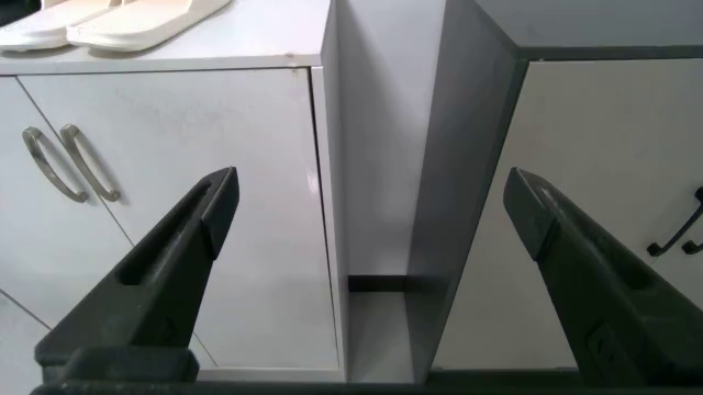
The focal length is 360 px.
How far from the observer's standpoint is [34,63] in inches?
12.84

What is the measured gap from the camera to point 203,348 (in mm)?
748

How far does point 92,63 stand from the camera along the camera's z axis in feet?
1.080

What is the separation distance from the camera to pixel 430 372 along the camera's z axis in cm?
75.3

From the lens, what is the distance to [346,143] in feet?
2.347

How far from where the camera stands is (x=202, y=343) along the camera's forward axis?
0.737 metres

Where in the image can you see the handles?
(75, 158)
